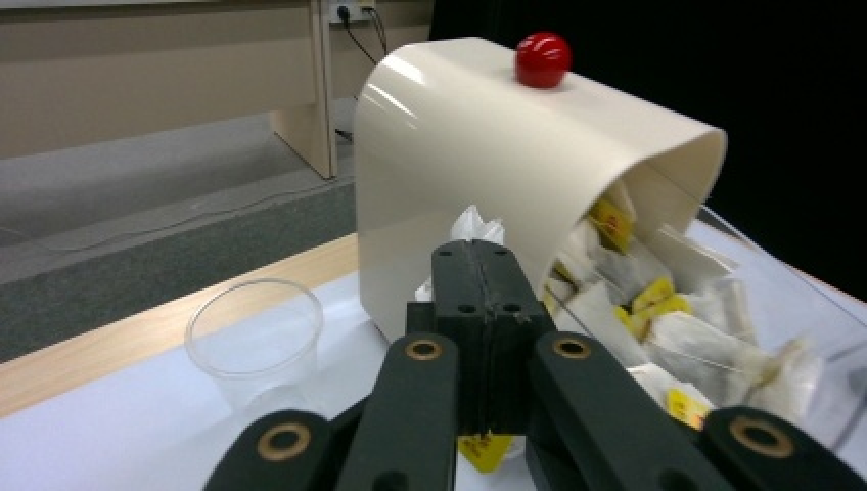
In this photo, which edge of the yellow tag located at [688, 406] faces toward the red knob: left or right?
Left.
If the arm carries something sideways from the cup to the yellow tag located at [688, 406], which direction does it move across the picture, right or left?
Right.
Which side of the cup is the red knob on, left or right?
Right.
